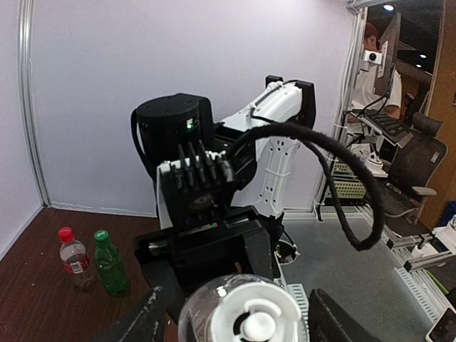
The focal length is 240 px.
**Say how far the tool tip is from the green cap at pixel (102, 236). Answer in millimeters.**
395 millimeters

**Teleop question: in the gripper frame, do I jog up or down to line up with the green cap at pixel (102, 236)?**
down

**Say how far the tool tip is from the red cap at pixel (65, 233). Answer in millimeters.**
441 millimeters

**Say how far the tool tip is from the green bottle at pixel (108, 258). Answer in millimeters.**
413 millimeters

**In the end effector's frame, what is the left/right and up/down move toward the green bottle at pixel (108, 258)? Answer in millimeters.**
left: 249 millimeters, then down: 223 millimeters

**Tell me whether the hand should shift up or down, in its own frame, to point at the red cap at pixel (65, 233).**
down

